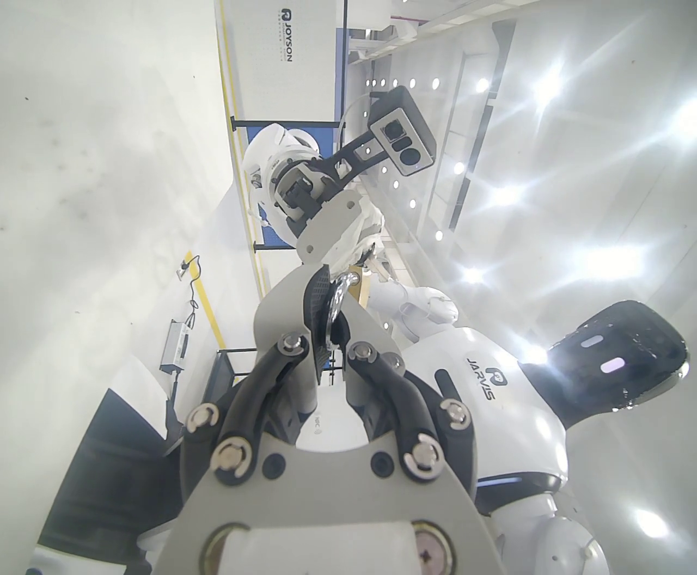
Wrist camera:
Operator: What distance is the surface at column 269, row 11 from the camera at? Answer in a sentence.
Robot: It's roughly 2.07 metres from the lens.
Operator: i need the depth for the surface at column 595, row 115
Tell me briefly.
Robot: 3.31 metres, roughly.
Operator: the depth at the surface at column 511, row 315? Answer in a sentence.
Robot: The depth is 5.21 metres.
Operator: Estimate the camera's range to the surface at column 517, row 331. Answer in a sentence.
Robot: The surface at column 517, row 331 sits about 5.17 metres away.
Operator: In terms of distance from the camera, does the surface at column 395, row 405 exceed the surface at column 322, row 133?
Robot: no
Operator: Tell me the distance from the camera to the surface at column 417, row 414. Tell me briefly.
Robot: Roughly 0.07 metres.
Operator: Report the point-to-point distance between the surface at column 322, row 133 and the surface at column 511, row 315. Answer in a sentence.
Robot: It comes to 4.98 metres.
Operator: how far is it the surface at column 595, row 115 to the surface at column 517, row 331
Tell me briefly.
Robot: Around 3.82 metres.
